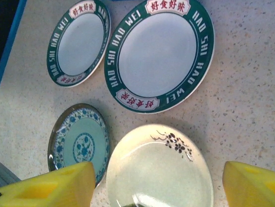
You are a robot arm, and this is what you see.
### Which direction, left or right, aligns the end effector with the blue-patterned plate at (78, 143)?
left

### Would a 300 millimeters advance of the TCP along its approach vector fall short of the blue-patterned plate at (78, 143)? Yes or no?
no

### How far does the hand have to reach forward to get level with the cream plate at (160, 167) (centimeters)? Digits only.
12.3

